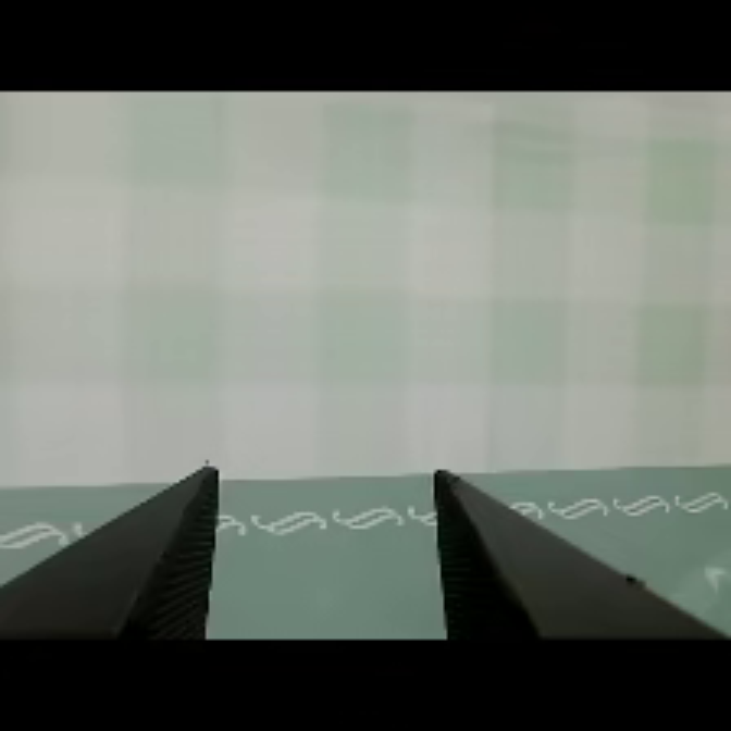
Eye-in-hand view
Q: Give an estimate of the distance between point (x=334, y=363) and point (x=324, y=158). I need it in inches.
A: Straight line: 3.4 inches.
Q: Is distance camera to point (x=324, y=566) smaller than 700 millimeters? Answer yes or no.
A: Yes.
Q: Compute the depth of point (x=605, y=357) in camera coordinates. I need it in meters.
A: Point (x=605, y=357) sits about 0.366 meters away.
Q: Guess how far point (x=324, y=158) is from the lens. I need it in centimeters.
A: That's 32.4 centimeters.
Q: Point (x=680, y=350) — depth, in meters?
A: The depth is 0.378 meters.
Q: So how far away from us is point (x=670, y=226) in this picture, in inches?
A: Its depth is about 14.7 inches.
